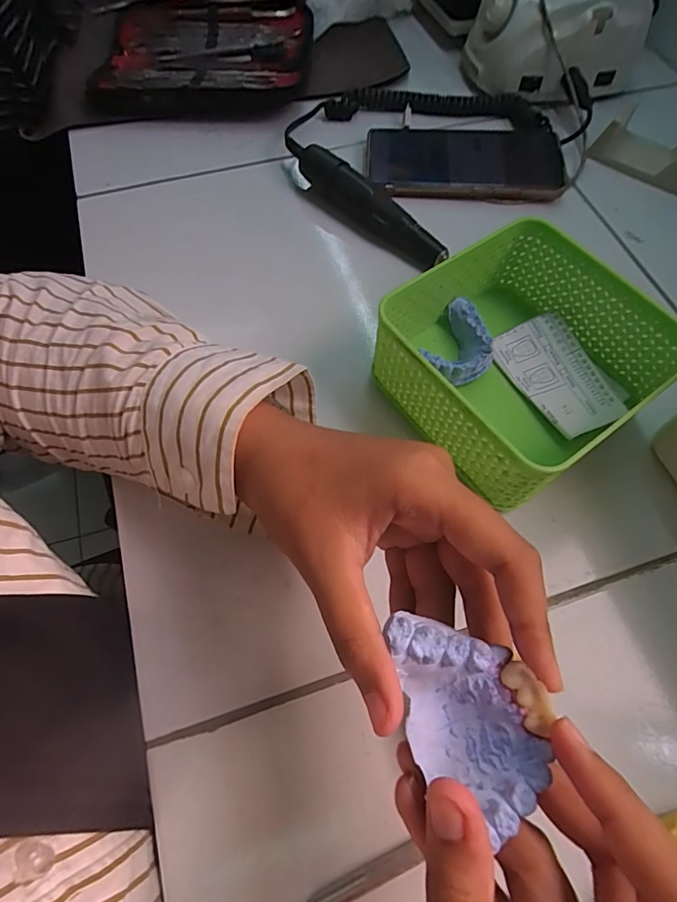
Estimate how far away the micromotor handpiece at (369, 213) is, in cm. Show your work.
Edge pixels: (290, 141), (446, 259)
Physical span parallel to the image plane ~ 15.0 cm
Span in the image = sqrt((446 - 290)**2 + (259 - 141)**2) = 196 px
Focal length ~ 470 px
Distance = focal length * physical span / span in the image = 470 * 15.0 / 196 = 36.0 cm
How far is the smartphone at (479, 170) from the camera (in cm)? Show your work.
Edge pixels: (365, 163), (565, 166)
Physical span parallel to the image plane ~ 16.6 cm
Span in the image = sqrt((565 - 365)**2 + (166 - 163)**2) = 200 px
Distance = focal length * physical span / span in the image = 470 * 16.6 / 200 = 39.0 cm
